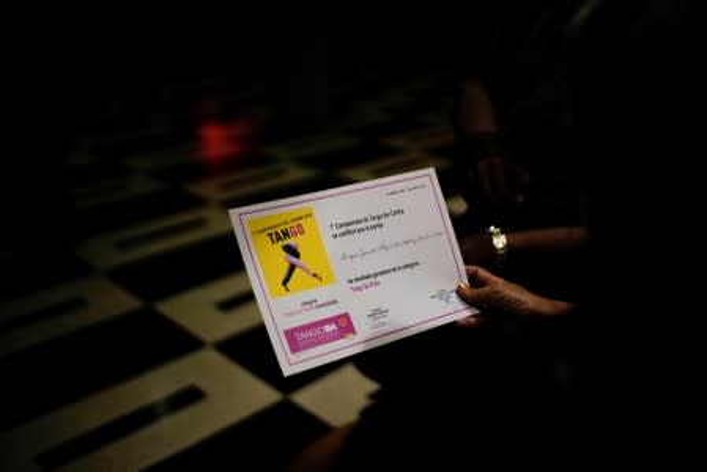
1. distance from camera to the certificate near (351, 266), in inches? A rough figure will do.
The certificate near (351, 266) sits about 53 in away.
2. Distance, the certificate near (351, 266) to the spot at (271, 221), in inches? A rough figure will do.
My estimate is 5 in.
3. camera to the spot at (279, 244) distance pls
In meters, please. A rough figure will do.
Its depth is about 1.31 m.
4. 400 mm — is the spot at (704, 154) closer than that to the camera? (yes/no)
no
